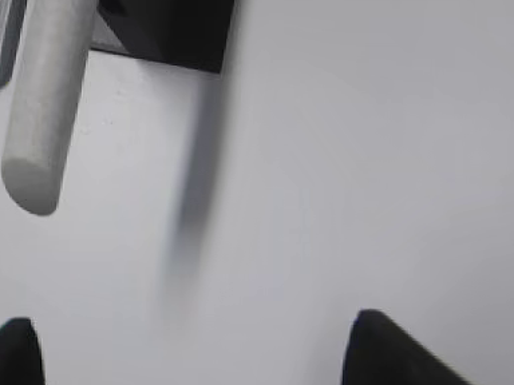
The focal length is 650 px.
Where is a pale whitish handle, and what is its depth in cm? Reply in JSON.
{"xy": [59, 19], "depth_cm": 20.8}
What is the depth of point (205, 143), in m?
0.349
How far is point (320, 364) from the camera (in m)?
0.345
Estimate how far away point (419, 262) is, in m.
0.340
